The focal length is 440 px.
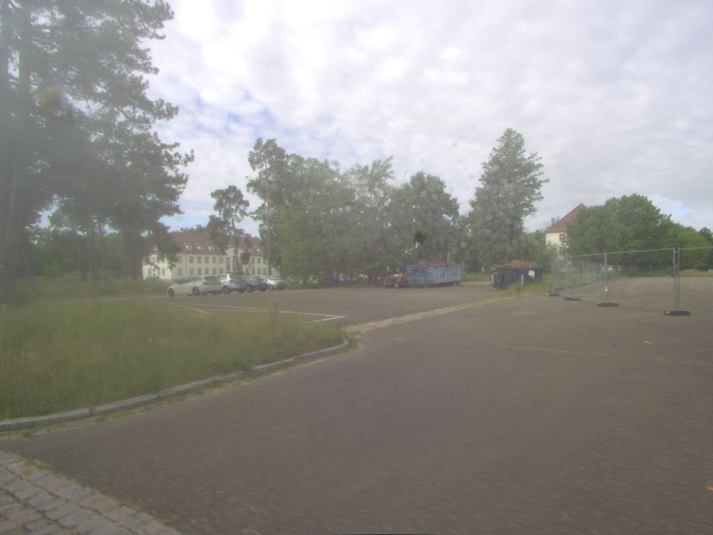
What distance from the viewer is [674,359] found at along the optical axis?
6982mm

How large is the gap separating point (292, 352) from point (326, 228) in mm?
31059

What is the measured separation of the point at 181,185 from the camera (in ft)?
85.0

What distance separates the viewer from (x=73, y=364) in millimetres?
6460

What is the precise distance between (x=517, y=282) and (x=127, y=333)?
84.3 feet

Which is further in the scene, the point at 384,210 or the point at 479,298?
the point at 384,210

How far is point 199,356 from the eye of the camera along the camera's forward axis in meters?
6.96

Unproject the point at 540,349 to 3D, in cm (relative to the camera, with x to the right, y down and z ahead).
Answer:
(352, 150, 812)

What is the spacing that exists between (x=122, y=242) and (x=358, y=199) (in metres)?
53.7

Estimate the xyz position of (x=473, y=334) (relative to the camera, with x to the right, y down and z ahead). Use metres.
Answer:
(2.82, 1.54, 10.34)

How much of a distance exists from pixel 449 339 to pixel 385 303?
32.5 ft

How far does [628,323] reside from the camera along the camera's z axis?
454 inches

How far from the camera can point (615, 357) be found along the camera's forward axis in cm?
727

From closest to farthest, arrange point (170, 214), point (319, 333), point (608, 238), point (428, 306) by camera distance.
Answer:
1. point (319, 333)
2. point (428, 306)
3. point (170, 214)
4. point (608, 238)

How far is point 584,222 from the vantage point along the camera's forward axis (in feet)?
226

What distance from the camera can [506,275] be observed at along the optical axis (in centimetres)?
3090

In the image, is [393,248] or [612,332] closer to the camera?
[612,332]

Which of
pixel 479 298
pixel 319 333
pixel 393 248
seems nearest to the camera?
pixel 319 333

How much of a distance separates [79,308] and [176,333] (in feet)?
7.69

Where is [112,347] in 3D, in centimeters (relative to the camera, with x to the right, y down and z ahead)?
(-384, 122, 718)

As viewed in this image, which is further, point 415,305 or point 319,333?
point 415,305

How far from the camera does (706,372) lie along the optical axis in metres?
5.99

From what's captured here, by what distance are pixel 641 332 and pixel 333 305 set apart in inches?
458
